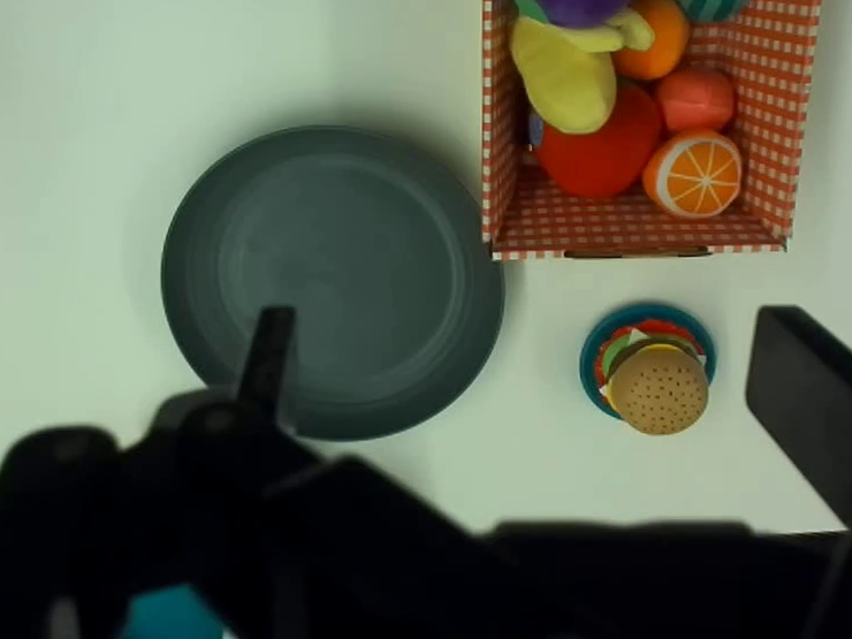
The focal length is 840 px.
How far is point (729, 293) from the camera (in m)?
0.620
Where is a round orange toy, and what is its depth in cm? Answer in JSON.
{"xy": [647, 65], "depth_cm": 52.3}
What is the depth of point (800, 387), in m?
0.139
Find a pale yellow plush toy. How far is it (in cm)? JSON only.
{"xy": [561, 55], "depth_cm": 47.3}
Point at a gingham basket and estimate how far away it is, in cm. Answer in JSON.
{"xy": [540, 222], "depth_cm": 54.8}
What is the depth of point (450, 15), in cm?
57.8
